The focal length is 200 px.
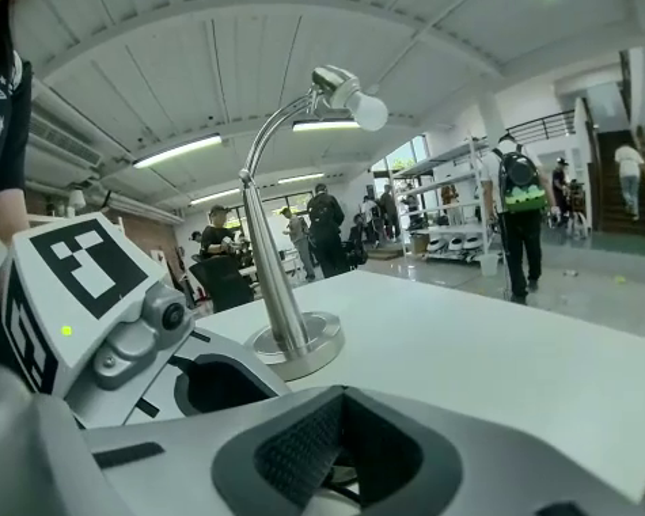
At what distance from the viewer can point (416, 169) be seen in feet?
11.48

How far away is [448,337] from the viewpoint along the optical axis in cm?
21.0

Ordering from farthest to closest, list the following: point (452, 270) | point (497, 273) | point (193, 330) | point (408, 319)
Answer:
point (452, 270) > point (497, 273) > point (408, 319) > point (193, 330)

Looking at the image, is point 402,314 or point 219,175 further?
point 219,175

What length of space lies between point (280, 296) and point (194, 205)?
240.30 inches

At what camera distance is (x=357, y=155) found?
16.087 ft

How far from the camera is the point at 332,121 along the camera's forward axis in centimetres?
270.6

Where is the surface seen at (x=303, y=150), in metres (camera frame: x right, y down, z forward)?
(-0.432, -2.329, 4.264)

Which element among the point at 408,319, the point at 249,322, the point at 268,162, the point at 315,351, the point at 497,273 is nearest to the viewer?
the point at 315,351

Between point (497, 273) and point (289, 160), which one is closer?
point (497, 273)

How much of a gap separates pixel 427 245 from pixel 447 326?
3934mm

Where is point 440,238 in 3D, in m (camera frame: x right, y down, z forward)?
(2.243, -0.430, 3.567)

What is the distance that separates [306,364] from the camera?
214mm

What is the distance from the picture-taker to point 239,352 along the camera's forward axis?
0.463ft

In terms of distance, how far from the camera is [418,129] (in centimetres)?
351.9

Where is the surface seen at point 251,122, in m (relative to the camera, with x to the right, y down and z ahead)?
(-1.074, -2.039, 2.817)

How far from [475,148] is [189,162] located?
4.80m

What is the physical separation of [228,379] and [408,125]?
4.55m

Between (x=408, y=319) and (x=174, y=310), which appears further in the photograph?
(x=408, y=319)

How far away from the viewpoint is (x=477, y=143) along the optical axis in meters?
2.31

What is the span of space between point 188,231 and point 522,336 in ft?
20.80

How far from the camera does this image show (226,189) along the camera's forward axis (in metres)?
5.00

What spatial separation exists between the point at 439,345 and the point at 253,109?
3.43m
